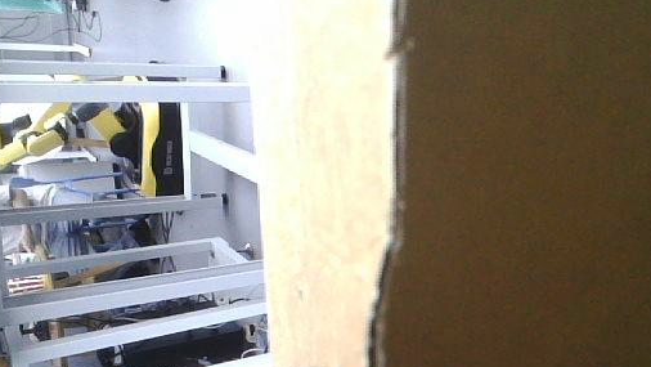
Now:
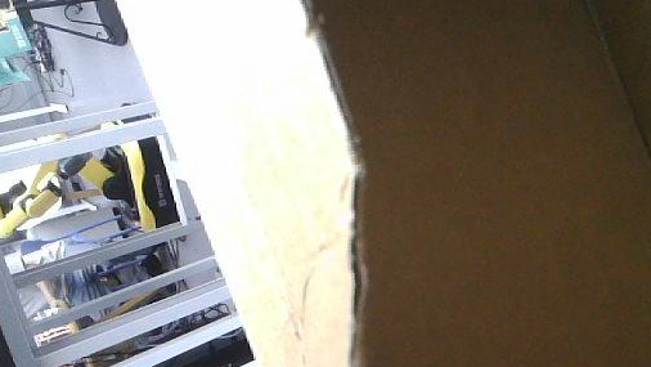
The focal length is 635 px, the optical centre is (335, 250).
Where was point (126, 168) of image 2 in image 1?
[140, 127]
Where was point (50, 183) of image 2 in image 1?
[58, 124]
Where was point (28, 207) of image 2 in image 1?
[30, 144]
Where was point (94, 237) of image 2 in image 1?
[87, 189]
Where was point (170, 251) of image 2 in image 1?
[163, 222]
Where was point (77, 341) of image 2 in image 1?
[52, 301]
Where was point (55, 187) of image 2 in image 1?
[63, 129]
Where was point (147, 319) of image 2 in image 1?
[128, 294]
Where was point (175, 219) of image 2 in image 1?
[179, 191]
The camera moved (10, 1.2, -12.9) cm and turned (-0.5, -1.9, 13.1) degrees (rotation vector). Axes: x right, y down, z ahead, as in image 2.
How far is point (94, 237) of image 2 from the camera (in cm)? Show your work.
Match in image 1: (87, 189)
Lens distortion: small
Without the rotation = (87, 189) rotated by (0.5, 1.9, -13.1) degrees = (103, 239)
Disparity in x = 103 - 94 = 9 px, too small to triangulate
Estimated depth ≈ 358.6 cm
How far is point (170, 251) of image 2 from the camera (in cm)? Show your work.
Match in image 1: (163, 222)
Lens distortion: small
Without the rotation = (163, 222) rotated by (0.5, 1.9, -13.1) degrees = (183, 254)
Disparity in x = 183 - 170 = 13 px
Pixels from centre = 183 - 335 = -152 px
Depth = (focal length * move right - pixels from centre * move ahead) / disparity = (635 * 10 - (-152) * (-12.9)) / 13 = (6350 - 1960.8) / 13 = 4389.2 / 13 = 337.6 cm
